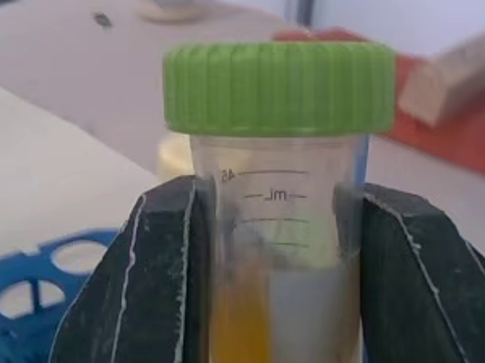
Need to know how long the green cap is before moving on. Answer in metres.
0.031 metres
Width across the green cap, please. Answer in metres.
0.012 metres
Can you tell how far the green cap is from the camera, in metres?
0.080 metres
